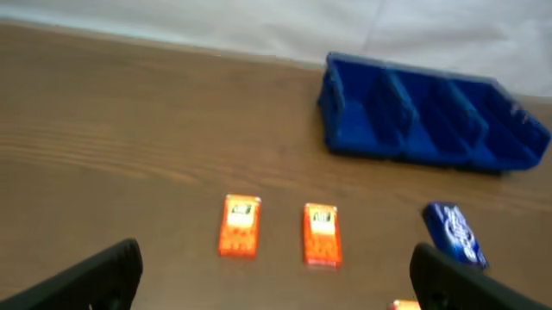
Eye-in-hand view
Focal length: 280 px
Suppose the planner flips the frame vertically. Which side, left or right, holds the blue packet at (451, 232)?
a. right b. left
-> a.
Would the blue packet at (451, 232) sit on the left once the photo is rotated through 180 degrees?
a. yes b. no
-> a.
